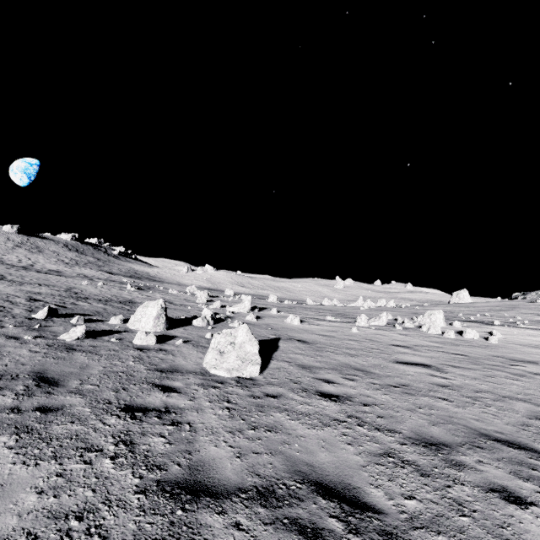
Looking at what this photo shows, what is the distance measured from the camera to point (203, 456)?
12.3 ft

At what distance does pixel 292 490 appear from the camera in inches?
131

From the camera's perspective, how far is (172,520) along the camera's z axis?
273 centimetres

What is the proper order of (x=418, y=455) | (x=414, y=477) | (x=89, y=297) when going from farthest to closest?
1. (x=89, y=297)
2. (x=418, y=455)
3. (x=414, y=477)

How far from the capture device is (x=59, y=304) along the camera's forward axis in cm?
1487

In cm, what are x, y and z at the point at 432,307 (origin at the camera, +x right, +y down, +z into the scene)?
(1953, 452, 3247)

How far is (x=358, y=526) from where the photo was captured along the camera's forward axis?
292 cm

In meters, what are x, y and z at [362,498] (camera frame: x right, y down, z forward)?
(1.14, 2.82, 3.34)

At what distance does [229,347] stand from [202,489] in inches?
188

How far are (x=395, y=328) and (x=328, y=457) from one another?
51.3 ft

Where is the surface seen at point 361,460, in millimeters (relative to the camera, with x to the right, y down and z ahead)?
(1387, 2882, 4090)

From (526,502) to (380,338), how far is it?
11.3m

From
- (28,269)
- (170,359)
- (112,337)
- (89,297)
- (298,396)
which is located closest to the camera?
(298,396)

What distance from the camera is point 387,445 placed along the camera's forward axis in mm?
4555

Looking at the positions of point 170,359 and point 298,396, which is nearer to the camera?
point 298,396

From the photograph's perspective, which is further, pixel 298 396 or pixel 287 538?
pixel 298 396

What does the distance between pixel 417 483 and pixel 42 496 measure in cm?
453

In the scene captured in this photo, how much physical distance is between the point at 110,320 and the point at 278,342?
7412 millimetres

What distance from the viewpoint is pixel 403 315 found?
2484 centimetres

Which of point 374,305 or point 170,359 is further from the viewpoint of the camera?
point 374,305

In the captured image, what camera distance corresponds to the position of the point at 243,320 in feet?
56.3

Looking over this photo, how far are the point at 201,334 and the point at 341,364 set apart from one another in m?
6.00

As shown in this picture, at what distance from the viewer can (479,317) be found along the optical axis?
953 inches
